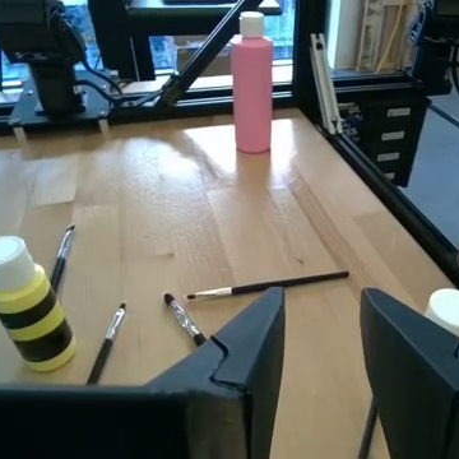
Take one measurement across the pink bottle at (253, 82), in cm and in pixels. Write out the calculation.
Actual size: about 4.6 cm
Endpoints: (233, 82), (272, 82)
Size in the image = 272 - 233 = 39 px
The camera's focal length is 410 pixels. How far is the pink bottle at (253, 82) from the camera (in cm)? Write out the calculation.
Distance from the camera = focal length * actual size / size in the image = 410 * 4.6 / 39 = 48.4 cm
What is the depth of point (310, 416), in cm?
26.9
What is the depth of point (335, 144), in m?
0.584
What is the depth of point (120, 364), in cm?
29.3
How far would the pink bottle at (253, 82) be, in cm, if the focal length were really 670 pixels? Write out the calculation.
Distance from the camera = focal length * actual size / size in the image = 670 * 4.6 / 39 = 79.0 cm
